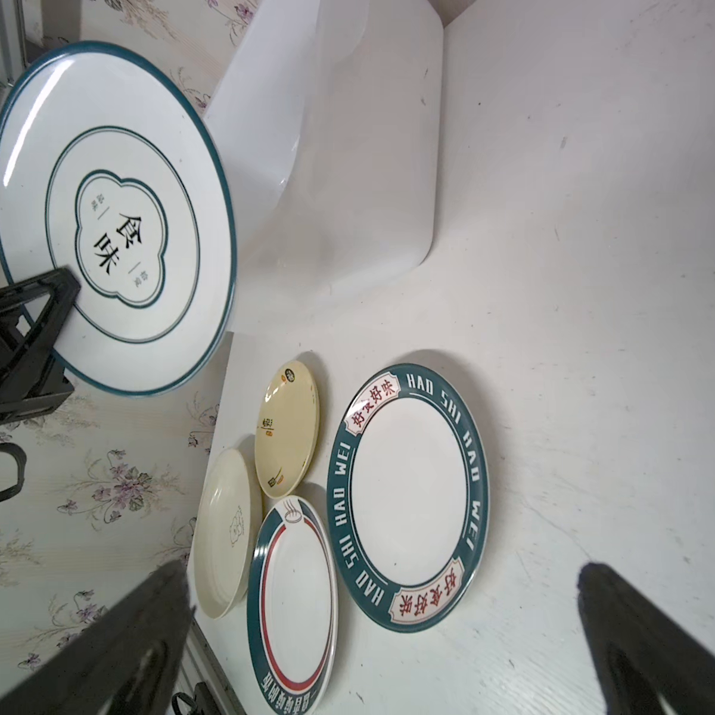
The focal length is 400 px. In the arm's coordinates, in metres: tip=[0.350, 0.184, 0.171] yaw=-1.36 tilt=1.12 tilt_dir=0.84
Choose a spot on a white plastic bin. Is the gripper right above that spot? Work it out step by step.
White plastic bin: pixel (322, 115)
Going straight down, the gripper lands at: (641, 551)
Gap right in the image: about -0.087 m
Gap up in the image: about 0.234 m
Image right, in the arm's axes = (cos(yaw), sin(yaw)) = (cos(-1.36), sin(-1.36)) = (0.209, -0.978)
Image up, in the arm's axes = (-sin(yaw), cos(yaw)) = (0.978, 0.209)
Move = gap right * image right + gap up * image up = -0.087 * (0.209, -0.978) + 0.234 * (0.978, 0.209) = (0.211, 0.134) m
New position = tip + move = (0.350, 0.184) + (0.211, 0.134) = (0.561, 0.318) m
Length of the move = sqrt(0.211^2 + 0.134^2) = 0.250 m
Lined up (within 0.02 m)? 0.250 >= 0.02, so no
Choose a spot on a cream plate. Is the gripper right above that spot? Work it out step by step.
Cream plate: pixel (283, 448)
Going straight down, the gripper lands at: (641, 551)
Gap right in the image: about -0.384 m
Gap up in the image: about 0.085 m
Image right, in the arm's axes = (cos(yaw), sin(yaw)) = (cos(-1.36), sin(-1.36)) = (0.209, -0.978)
Image up, in the arm's axes = (-sin(yaw), cos(yaw)) = (0.978, 0.209)
Move = gap right * image right + gap up * image up = -0.384 * (0.209, -0.978) + 0.085 * (0.978, 0.209) = (0.003, 0.393) m
New position = tip + move = (0.350, 0.184) + (0.003, 0.393) = (0.353, 0.577) m
Length of the move = sqrt(0.003^2 + 0.393^2) = 0.393 m
Lined up (within 0.02 m)? 0.393 >= 0.02, so no
